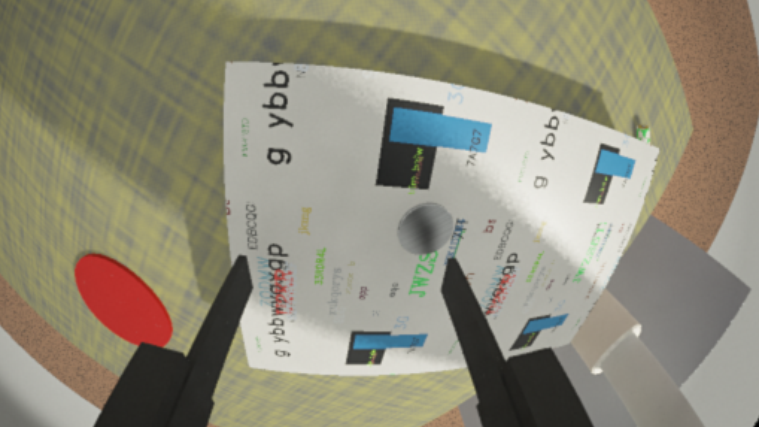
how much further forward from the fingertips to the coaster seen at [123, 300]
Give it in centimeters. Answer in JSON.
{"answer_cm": 3.2}
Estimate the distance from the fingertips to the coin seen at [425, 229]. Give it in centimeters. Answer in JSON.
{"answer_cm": 3.4}
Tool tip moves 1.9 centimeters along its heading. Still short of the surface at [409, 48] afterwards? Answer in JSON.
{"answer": true}
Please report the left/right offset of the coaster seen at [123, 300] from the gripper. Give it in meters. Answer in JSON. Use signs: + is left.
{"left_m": 0.165}
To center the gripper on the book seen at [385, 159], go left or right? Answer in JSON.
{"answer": "right"}
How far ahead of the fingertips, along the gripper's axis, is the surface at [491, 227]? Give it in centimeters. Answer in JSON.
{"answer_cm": 1.3}
